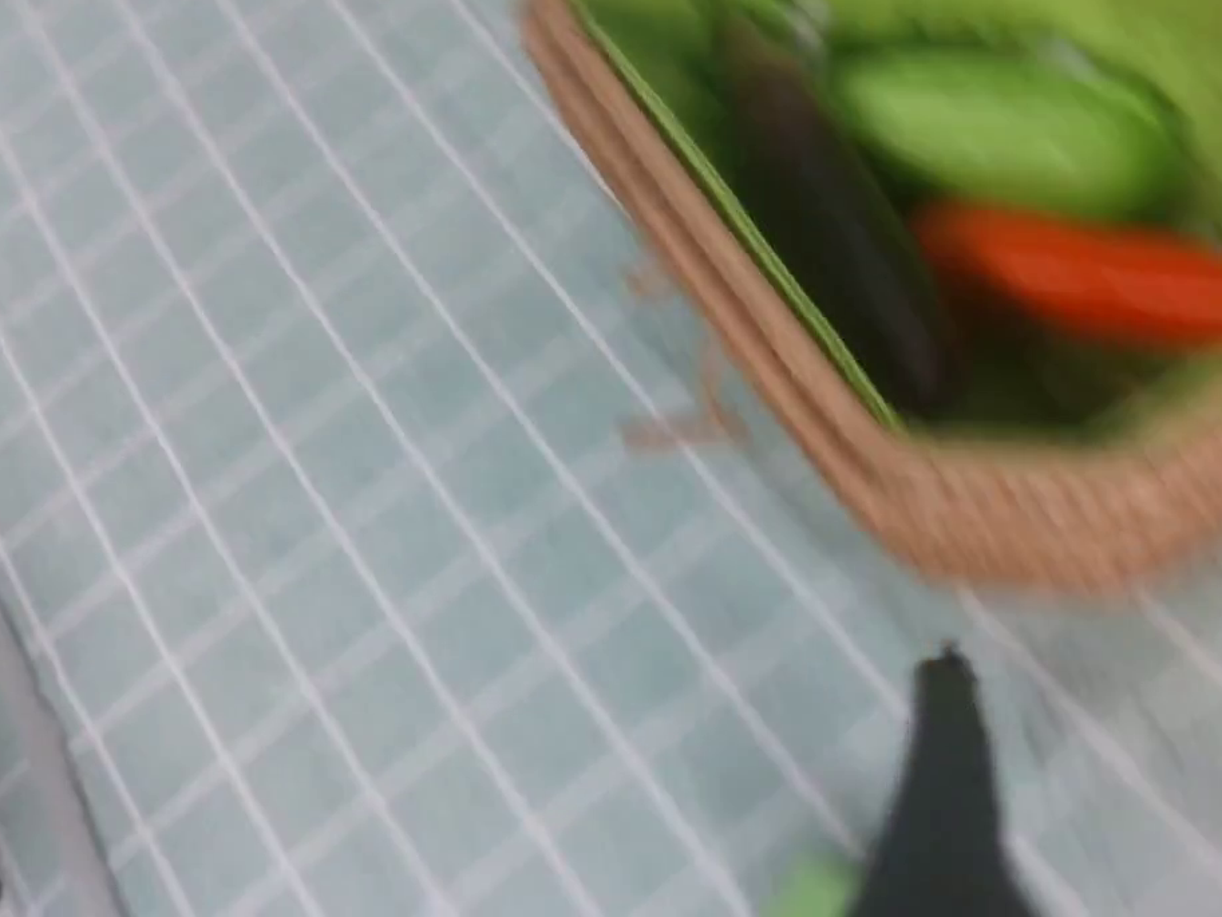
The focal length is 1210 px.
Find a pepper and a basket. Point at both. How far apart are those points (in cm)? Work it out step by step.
Pepper: at (1142, 289), depth ~ 31.6 cm
Basket: at (1035, 517), depth ~ 27.1 cm
Gap across the image ~ 6.8 cm
Depth gap = 31.6 - 27.1 = 4.5 cm
Total distance = sqrt(gap across the image**2 + depth gap**2) = sqrt(6.8**2 + 4.5**2) = 8.2 cm
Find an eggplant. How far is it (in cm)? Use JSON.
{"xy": [815, 202], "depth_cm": 34.5}
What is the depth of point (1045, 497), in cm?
26.0
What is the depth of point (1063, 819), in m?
0.344
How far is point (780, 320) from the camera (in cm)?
29.6
